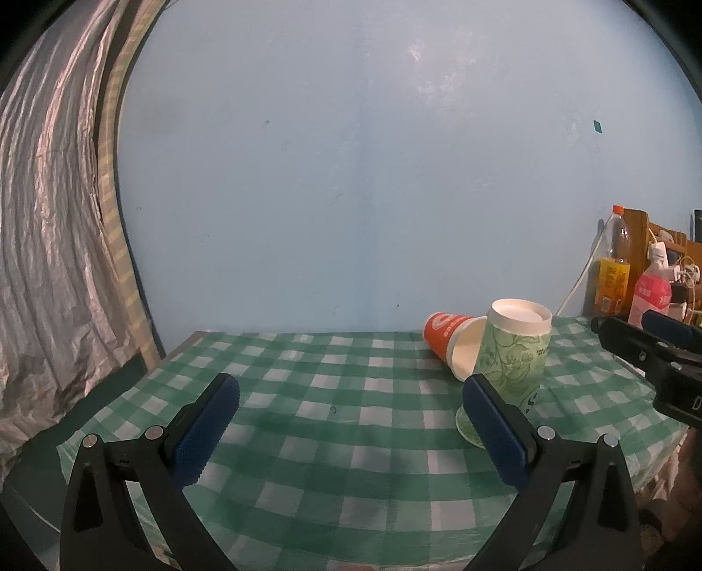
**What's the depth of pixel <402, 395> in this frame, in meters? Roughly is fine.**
0.31 meters

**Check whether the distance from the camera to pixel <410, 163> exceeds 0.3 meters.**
yes

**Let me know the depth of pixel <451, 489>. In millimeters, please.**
170 millimeters

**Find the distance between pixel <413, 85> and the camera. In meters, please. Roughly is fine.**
0.36 meters

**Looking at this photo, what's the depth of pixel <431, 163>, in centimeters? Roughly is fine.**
40 centimeters

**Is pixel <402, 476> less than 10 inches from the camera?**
yes

